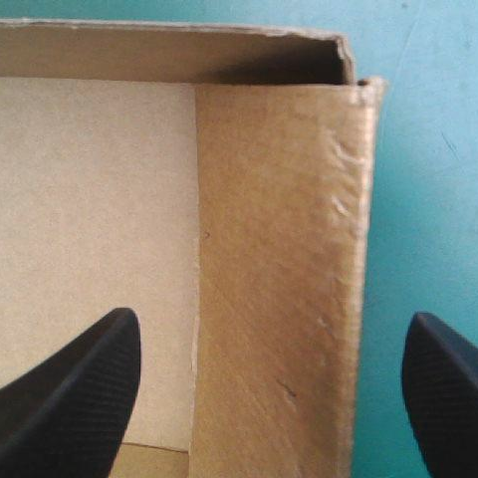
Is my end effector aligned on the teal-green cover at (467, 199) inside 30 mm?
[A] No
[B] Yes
A
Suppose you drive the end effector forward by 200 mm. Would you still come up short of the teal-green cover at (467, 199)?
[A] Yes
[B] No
B
